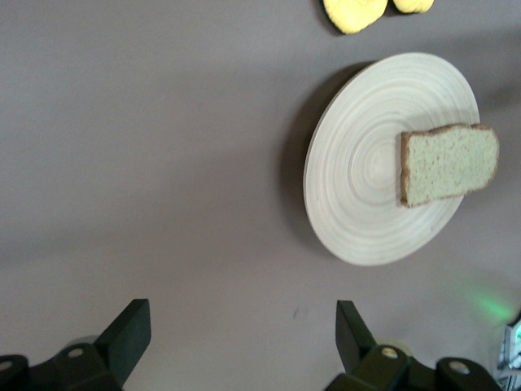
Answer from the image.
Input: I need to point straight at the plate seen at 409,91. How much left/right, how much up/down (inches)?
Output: right 8.2 in; up 7.3 in
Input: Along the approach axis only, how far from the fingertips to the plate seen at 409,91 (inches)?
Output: 11.0 in
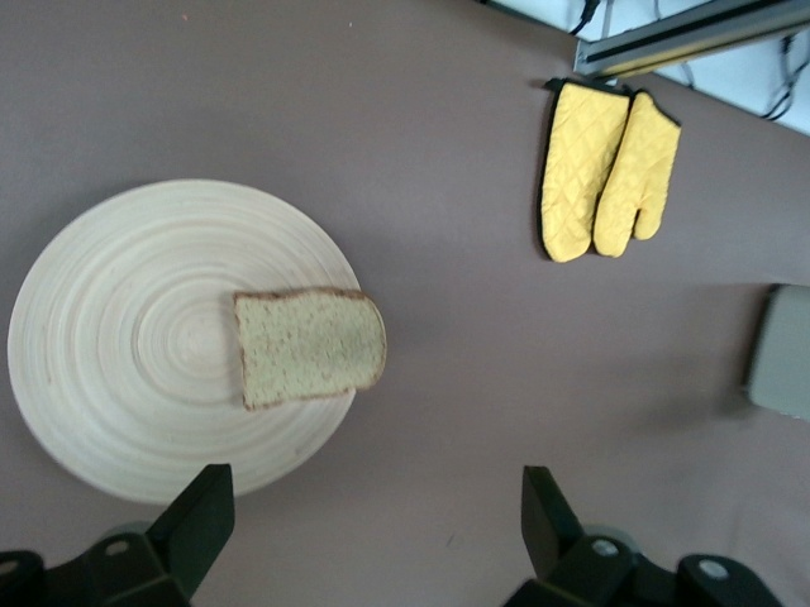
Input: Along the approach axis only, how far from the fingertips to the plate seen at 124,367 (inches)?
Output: 10.8 in
